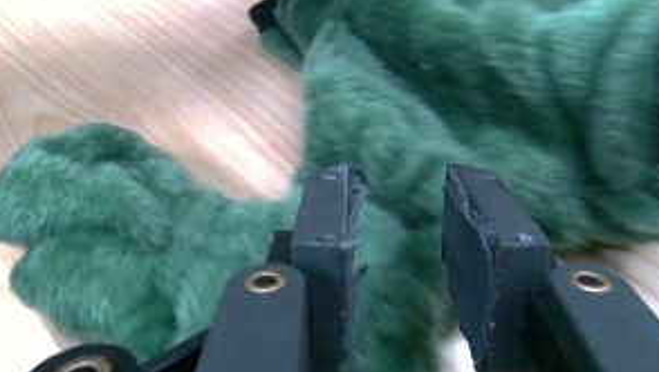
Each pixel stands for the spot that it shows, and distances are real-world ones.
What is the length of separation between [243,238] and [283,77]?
96mm

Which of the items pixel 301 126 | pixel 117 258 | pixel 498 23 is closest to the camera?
pixel 117 258

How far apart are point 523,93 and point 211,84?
12.3 centimetres

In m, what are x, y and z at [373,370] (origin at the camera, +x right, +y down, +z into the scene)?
(0.009, 0.037, 0.099)

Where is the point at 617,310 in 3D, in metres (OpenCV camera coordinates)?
(0.037, 0.016, 0.060)

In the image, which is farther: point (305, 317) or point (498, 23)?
point (498, 23)

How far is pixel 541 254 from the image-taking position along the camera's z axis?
0.071 m

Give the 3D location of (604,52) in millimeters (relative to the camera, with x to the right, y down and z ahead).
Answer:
(64, -31, 109)

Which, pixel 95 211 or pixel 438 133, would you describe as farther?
pixel 438 133

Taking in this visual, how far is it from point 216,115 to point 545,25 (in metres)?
0.120

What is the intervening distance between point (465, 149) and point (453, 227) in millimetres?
48

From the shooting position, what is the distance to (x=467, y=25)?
0.138m

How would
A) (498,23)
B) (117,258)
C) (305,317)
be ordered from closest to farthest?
(305,317) < (117,258) < (498,23)

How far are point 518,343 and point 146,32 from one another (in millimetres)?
208

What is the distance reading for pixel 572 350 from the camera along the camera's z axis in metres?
0.057

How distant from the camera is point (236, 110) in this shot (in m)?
0.189

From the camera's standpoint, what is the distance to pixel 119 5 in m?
0.237

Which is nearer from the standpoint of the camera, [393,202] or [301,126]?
[393,202]

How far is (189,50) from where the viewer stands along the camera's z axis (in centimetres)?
21.2

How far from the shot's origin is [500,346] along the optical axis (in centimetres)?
7.5

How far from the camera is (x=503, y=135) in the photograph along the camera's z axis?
12.8 centimetres

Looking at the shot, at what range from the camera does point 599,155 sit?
0.119 meters

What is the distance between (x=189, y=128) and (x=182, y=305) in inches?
3.85
